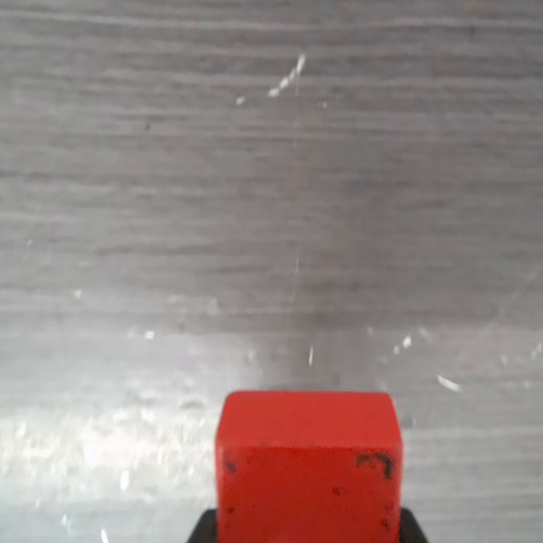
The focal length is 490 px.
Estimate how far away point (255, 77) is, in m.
0.118
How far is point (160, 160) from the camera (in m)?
0.120
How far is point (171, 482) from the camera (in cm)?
13.8
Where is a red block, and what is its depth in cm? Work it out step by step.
Pixel: (306, 452)
Endpoints: (219, 538), (397, 538)
Apparent size = 397 - 219 = 178 px
Physical size ≈ 3.0 cm
Distance from the camera = focal length · physical size / apparent size = 490 · 3.0 / 178 = 8.3 cm
